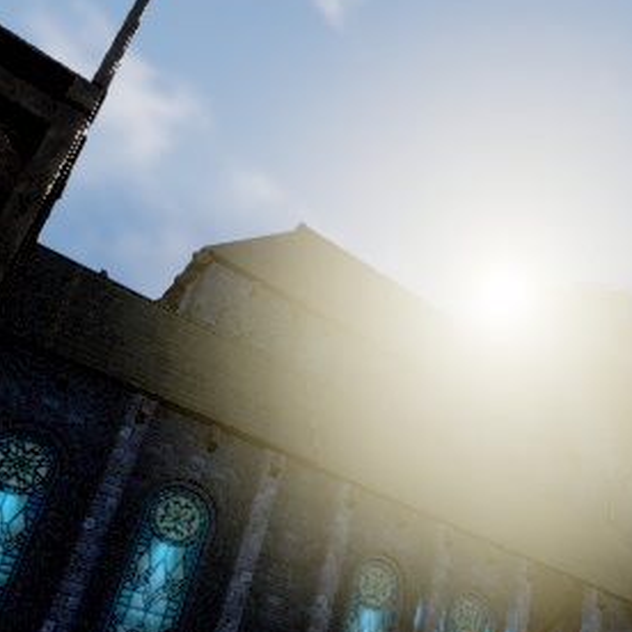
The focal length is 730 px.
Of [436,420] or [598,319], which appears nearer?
[436,420]

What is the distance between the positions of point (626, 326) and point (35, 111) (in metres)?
26.5

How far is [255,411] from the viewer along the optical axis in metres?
17.6

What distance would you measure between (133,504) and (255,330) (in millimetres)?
7773

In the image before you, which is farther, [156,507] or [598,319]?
[598,319]

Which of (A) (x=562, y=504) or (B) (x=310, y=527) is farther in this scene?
(A) (x=562, y=504)

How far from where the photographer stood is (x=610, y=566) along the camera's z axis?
21579mm

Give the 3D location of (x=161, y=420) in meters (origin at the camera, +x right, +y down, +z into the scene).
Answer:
(-3.15, 2.30, 16.38)

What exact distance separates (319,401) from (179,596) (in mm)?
6526

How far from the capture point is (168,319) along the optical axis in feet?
62.1

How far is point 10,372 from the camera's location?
50.6ft

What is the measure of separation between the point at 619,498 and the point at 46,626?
71.9ft

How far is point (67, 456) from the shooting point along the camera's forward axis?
49.8 feet

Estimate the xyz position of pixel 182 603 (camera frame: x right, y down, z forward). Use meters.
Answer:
(-2.68, 5.85, 14.97)

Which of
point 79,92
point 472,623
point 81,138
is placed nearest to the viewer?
point 79,92

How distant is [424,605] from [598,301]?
57.7 ft

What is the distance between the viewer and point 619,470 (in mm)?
27897

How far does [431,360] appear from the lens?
25.2m

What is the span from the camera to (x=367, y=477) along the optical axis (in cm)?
1785

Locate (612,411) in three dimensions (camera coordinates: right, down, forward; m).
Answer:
(12.48, 3.90, 29.12)

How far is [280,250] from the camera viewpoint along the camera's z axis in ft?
82.5

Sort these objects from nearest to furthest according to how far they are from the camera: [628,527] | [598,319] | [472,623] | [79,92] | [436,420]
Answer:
[79,92], [472,623], [436,420], [628,527], [598,319]

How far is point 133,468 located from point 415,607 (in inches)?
293
